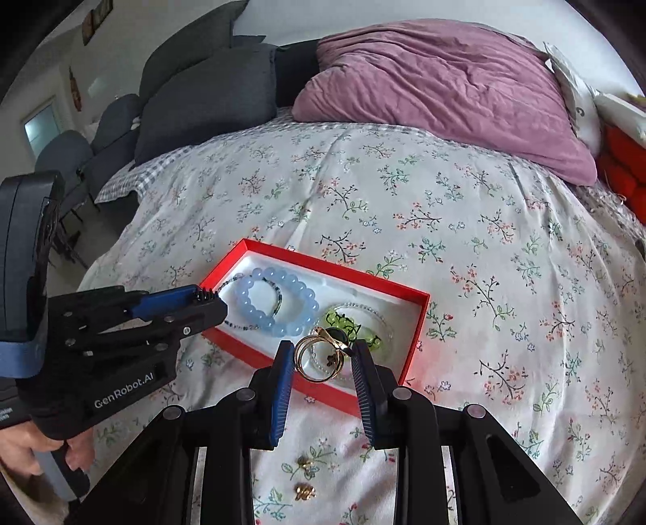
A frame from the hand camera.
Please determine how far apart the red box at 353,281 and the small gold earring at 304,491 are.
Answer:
Best guess: 0.172 m.
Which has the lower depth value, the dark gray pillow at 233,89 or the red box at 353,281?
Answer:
The red box is nearer the lens.
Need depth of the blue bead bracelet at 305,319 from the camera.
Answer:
Around 0.188 m.
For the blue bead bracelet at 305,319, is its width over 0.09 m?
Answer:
No
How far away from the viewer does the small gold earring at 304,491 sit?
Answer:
0.137 m from the camera.
